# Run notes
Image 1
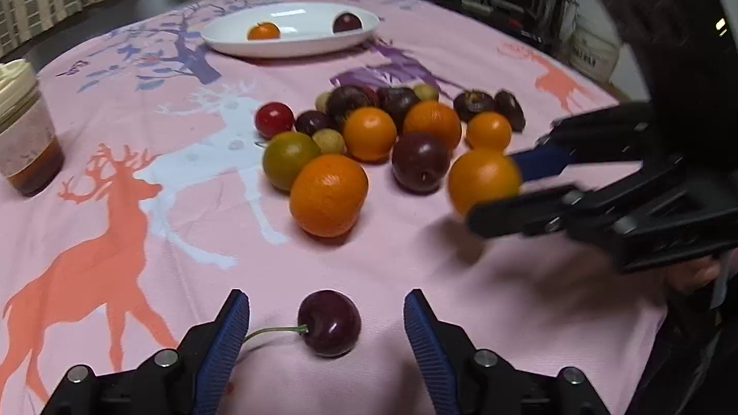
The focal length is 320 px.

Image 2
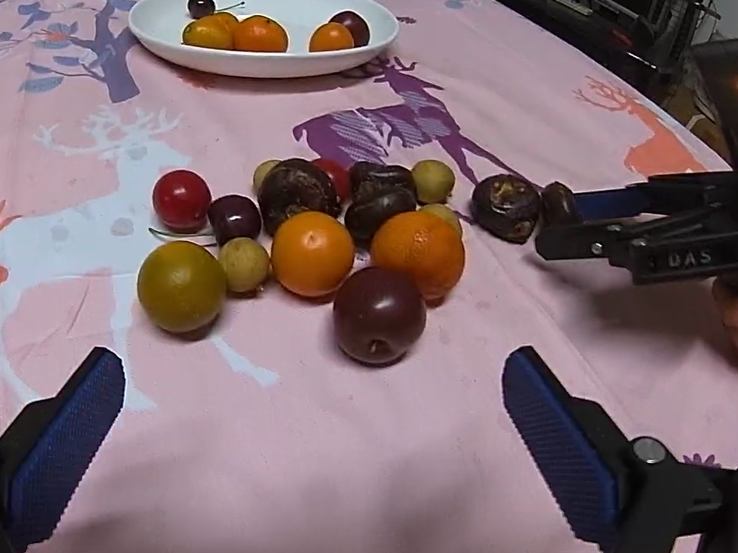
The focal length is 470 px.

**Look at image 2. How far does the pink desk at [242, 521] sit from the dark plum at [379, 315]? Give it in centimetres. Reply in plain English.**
I'd say 9.2cm.

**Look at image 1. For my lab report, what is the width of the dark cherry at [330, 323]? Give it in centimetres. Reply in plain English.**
About 2.6cm, judging by the image.

